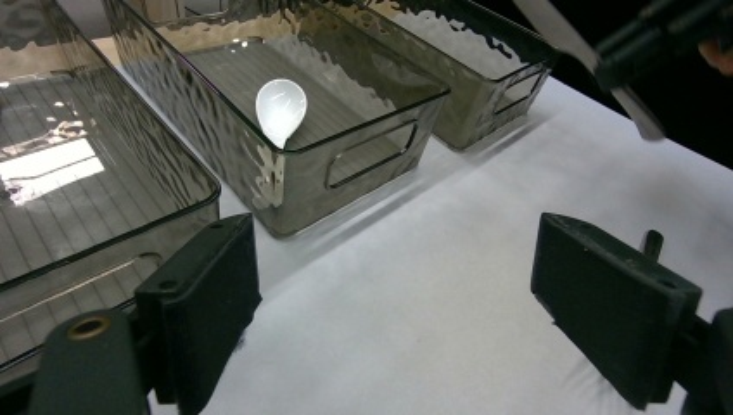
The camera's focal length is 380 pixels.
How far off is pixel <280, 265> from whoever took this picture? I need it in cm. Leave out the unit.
23.8
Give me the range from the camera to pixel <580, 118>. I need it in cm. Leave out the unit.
45.8
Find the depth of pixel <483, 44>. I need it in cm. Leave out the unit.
44.5
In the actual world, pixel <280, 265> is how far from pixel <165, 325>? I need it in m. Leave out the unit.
0.178
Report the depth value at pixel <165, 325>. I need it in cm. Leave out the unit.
6.2
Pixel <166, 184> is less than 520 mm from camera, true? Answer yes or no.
yes
